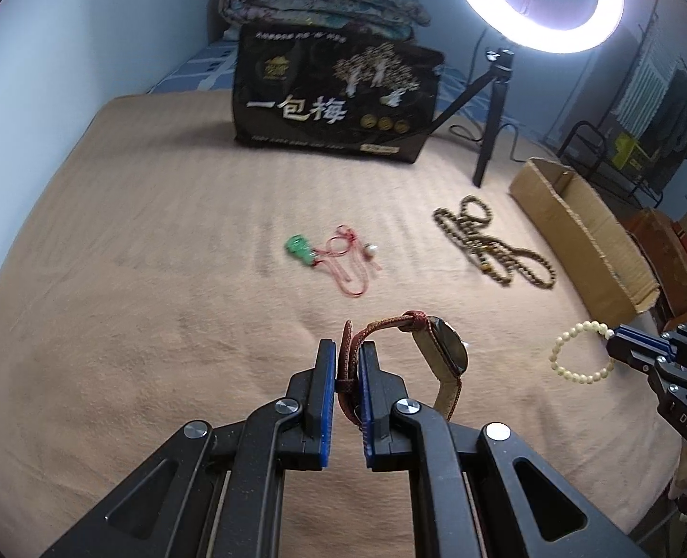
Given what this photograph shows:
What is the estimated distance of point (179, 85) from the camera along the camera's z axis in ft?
1.463

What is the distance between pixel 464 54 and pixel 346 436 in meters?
1.736

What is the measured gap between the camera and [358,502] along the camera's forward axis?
0.141 meters

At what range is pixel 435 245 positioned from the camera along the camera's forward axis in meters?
0.273

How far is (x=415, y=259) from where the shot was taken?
0.257 meters

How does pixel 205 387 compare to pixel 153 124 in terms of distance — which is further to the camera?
pixel 153 124

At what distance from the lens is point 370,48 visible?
0.245 m

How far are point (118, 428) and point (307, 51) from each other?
376 millimetres

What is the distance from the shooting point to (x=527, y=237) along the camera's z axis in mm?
316

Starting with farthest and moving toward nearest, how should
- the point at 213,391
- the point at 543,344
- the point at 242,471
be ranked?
the point at 543,344 > the point at 213,391 > the point at 242,471

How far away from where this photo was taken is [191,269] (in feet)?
0.683

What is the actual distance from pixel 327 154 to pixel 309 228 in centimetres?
12.6

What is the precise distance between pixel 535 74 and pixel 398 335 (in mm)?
1993

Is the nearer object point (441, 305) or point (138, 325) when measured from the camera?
point (138, 325)

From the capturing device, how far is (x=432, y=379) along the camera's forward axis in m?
0.195

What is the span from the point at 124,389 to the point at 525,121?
2243mm

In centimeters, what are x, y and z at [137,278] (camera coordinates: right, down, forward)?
(-16.4, 0.0, 19.2)

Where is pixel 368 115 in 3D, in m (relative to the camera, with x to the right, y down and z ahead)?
(0.029, -0.188, 0.301)

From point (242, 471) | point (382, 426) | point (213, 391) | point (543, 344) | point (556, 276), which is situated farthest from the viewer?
point (556, 276)

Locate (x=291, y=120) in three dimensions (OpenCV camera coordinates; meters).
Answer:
(-0.059, -0.180, 0.295)

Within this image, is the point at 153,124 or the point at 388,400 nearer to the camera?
the point at 388,400

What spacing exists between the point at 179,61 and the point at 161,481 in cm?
90.3

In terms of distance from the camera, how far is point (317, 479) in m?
0.146
